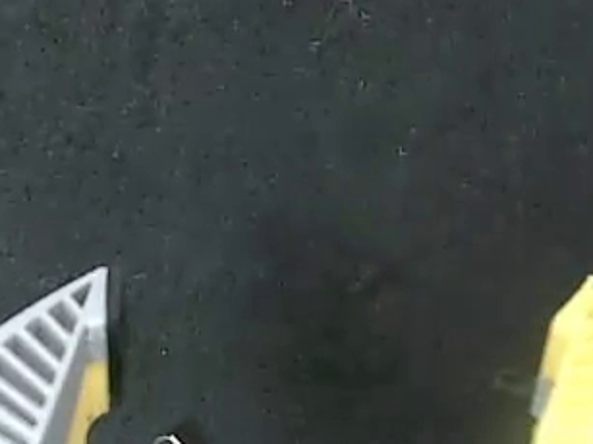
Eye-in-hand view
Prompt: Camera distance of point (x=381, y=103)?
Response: 22.2 cm

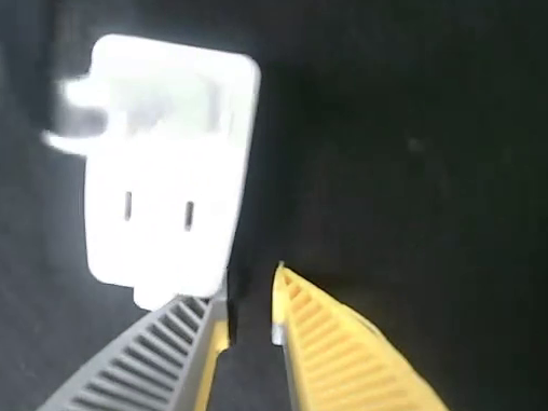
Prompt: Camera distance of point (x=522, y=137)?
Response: 11.2 cm

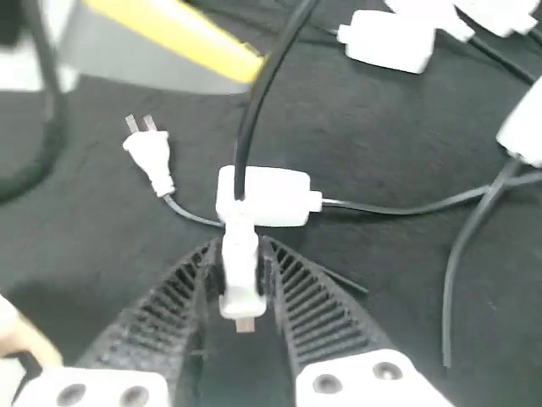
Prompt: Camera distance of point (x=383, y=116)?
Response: 24.8 cm

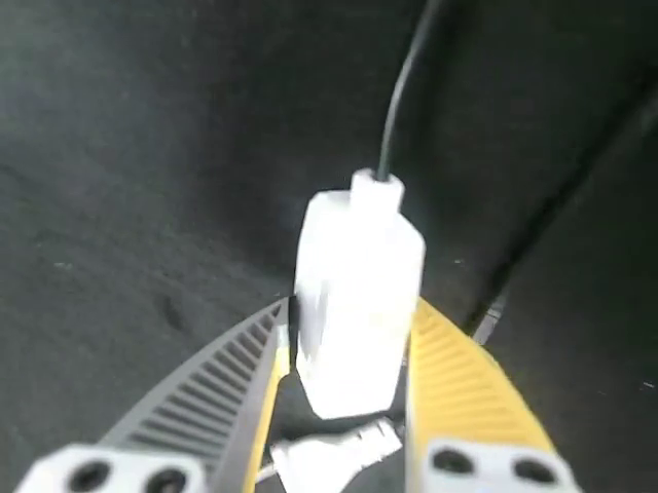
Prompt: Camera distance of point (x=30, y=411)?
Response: 14.9 cm

